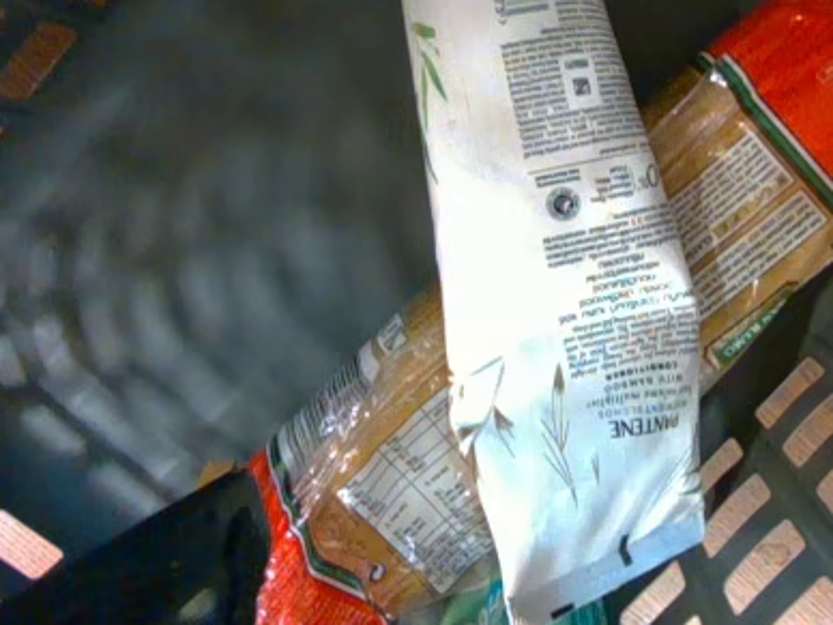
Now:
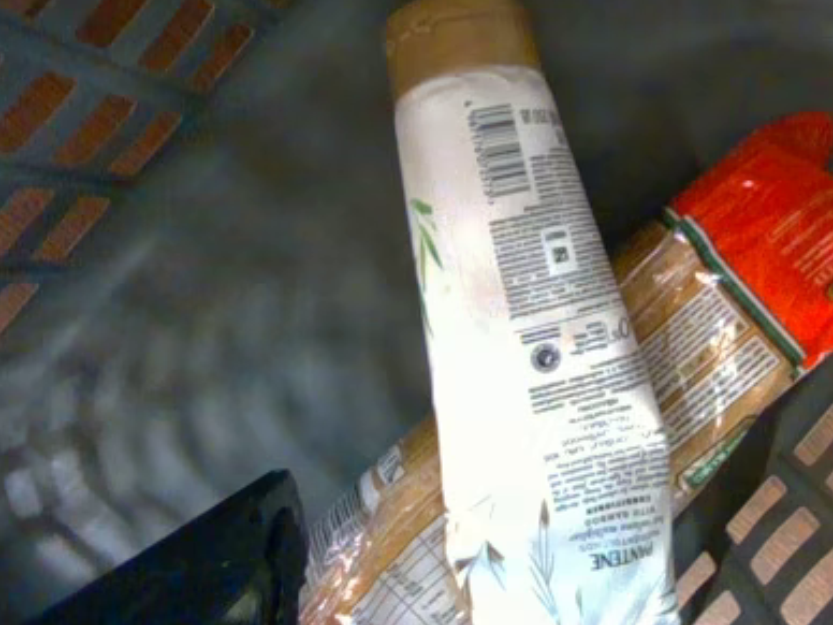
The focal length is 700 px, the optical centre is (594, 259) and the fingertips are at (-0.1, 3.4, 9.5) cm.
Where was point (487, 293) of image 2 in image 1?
[497, 128]
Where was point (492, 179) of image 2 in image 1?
out of view
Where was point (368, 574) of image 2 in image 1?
[366, 446]
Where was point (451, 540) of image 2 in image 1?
[455, 405]
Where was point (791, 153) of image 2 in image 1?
out of view
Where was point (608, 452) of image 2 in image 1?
[631, 314]
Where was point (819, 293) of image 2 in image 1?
out of view
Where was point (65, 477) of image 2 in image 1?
[49, 346]
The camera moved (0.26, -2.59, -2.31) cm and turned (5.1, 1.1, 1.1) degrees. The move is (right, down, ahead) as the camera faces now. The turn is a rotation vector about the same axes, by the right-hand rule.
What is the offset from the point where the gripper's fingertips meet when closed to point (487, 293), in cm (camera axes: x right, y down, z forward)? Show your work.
Same point in image 1: (497, 128)
Lens distortion: small
With the camera's turn undone = (497, 128) rotated by (-5.1, -1.1, -1.1) degrees = (483, 193)
Parallax in y = 193 - 293 = -100 px
Pixels from centre = 193 - 259 = -66 px
Depth = (focal length * move down - pixels from centre * move ahead) / parallax = (700 * (-2.59) - (-66) * (-2.31)) / (-100) = (-1813 - 152.46) / (-100) = -1965.46 / (-100) = 19.7 cm
Right of the camera = (x - centre x) * depth / focal length = (487 - 594) * 19.7 / 700 = -3.0 cm
Down from the camera = (y - centre y) * depth / focal length = (293 - 259) * 19.7 / 700 = 1.0 cm
Offset = (right, down, depth) - fingertips = (-3.0, 1.0, 19.7) - (-0.1, 3.4, 9.5) = (-2.9, -2.4, 10.2) cm
Between the fingers? no
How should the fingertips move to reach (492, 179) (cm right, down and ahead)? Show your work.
Same point in image 1: out of view, so can't triangulate
Depth by eye ≈ 19.8 cm
Right of the camera = (x - centre x) * depth / focal length = (492 - 594) * 19.8 / 700 = -2.9 cm
Down from the camera = (y - centre y) * depth / focal length = (179 - 259) * 19.8 / 700 = -2.3 cm
Offset = (right, down, depth) - fingertips = (-2.9, -2.3, 19.8) - (-0.1, 3.4, 9.5) = (-2.8, -5.7, 10.3) cm
Between the fingers? no
